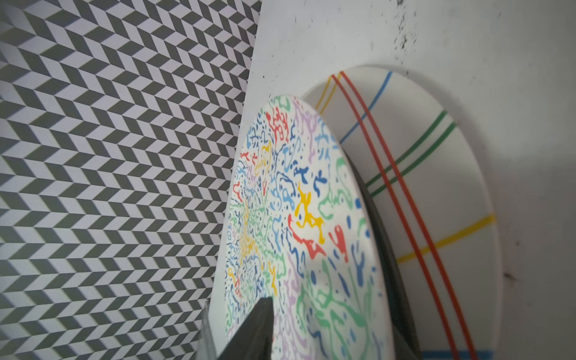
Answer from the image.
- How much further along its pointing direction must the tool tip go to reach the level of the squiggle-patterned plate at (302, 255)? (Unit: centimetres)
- 2.1 centimetres
